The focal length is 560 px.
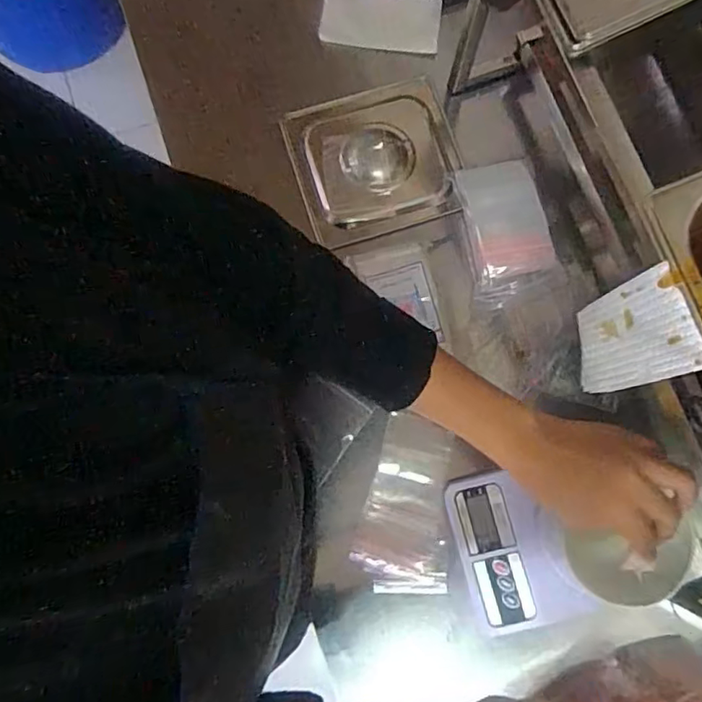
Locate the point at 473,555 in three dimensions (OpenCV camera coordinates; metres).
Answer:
(0.113, 0.187, 0.522)

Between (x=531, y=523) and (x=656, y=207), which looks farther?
(x=531, y=523)

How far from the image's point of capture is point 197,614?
891 mm

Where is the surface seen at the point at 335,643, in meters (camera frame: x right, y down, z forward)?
(-0.013, 0.267, 0.528)

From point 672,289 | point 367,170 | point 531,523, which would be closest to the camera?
point 672,289

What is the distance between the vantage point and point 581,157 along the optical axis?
2.113 ft

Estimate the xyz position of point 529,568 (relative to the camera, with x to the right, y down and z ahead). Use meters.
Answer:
(0.162, 0.196, 0.511)

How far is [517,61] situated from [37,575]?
1069 mm

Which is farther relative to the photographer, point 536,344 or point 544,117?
point 544,117

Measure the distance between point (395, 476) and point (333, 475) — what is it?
5.9 centimetres

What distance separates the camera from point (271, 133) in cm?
63.9

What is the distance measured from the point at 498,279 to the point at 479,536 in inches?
9.63

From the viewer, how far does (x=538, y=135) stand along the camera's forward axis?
0.648 meters

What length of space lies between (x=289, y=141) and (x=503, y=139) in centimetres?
25.7

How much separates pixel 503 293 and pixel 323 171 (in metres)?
0.231

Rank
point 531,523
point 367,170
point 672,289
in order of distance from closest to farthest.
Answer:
point 672,289, point 531,523, point 367,170

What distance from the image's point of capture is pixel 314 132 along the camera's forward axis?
0.612 m

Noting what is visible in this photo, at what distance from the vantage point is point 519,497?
1.695 feet

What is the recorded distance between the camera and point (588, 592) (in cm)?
49.8

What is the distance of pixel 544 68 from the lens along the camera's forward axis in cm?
58.4

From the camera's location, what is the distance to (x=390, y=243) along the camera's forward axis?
58.4 cm

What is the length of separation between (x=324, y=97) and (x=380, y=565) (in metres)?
0.494

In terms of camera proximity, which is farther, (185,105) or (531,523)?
(185,105)
